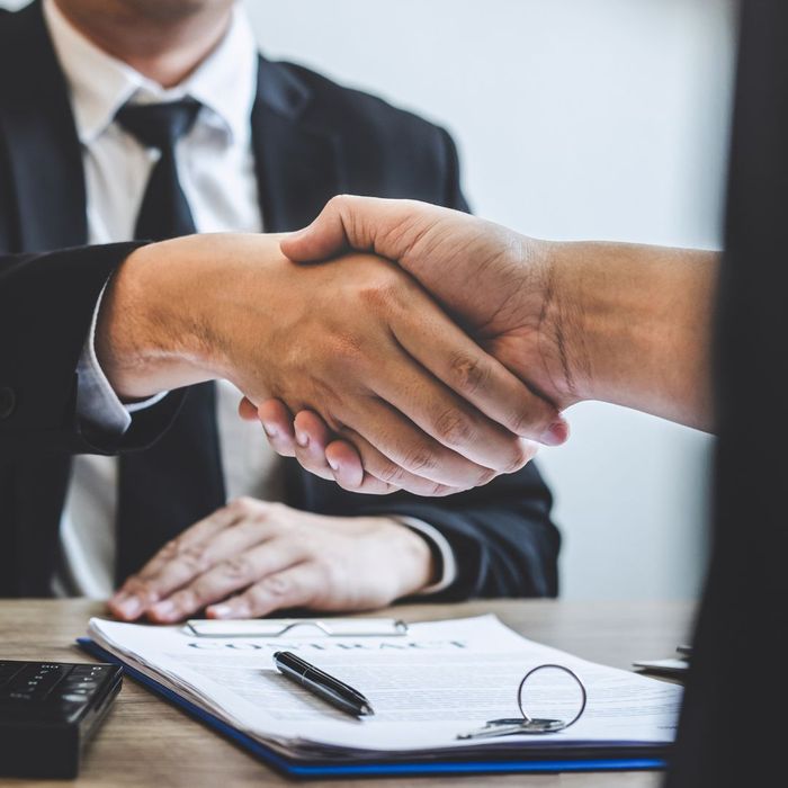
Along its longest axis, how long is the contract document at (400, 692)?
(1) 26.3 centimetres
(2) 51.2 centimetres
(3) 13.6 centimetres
1
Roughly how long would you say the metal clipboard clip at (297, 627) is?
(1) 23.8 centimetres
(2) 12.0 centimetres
2
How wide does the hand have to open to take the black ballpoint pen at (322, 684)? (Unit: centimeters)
1.0 centimetres.
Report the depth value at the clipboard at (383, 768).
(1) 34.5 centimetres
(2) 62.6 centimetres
2
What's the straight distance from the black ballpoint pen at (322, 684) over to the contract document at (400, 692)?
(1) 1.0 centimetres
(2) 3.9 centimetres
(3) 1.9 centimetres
2
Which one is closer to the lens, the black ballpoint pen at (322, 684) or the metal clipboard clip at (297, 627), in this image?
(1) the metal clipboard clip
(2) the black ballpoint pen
2
